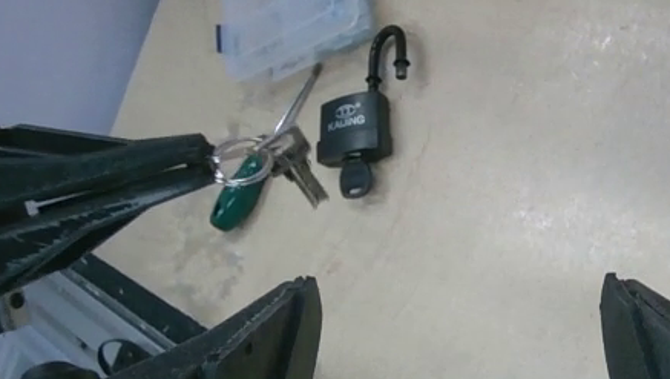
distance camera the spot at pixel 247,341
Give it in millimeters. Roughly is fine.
About 104 mm.
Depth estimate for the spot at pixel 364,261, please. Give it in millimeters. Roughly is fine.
About 505 mm.
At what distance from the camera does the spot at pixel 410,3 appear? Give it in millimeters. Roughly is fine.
About 521 mm.
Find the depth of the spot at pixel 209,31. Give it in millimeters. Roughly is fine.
About 678 mm.
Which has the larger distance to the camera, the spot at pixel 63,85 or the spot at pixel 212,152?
The spot at pixel 63,85.
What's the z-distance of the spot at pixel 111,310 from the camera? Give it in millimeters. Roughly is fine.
About 684 mm.
